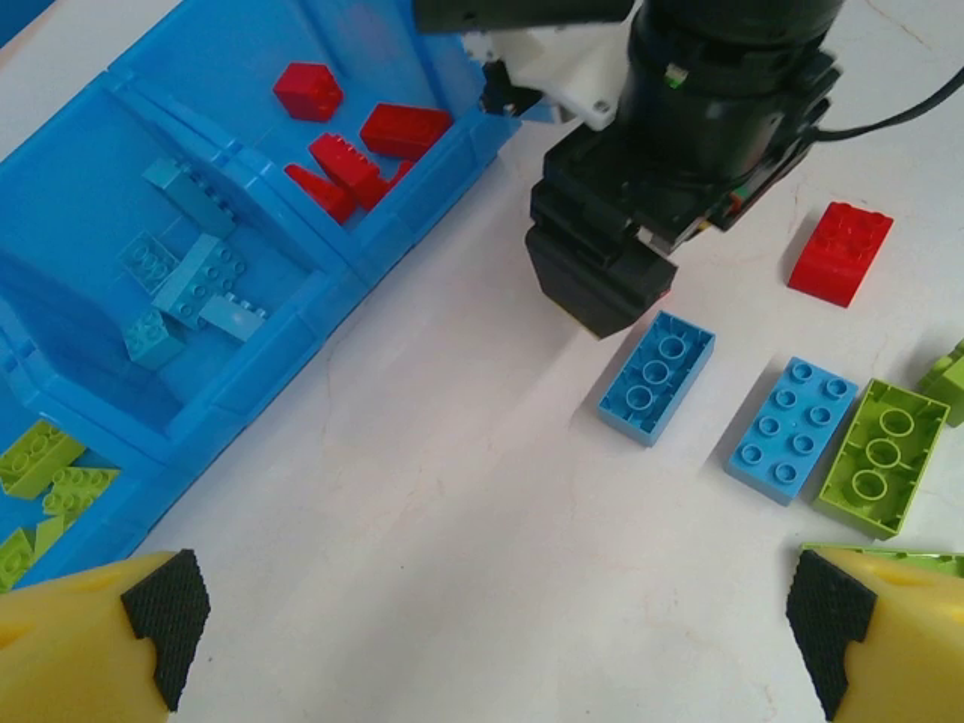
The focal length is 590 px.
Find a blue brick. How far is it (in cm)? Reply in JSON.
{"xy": [640, 402], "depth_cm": 30.3}
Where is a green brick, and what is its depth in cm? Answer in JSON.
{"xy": [878, 467], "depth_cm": 25.6}
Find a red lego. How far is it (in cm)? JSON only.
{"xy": [841, 249], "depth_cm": 30.3}
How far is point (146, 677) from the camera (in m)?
0.081
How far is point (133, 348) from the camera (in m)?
0.407
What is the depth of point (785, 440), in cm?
27.1
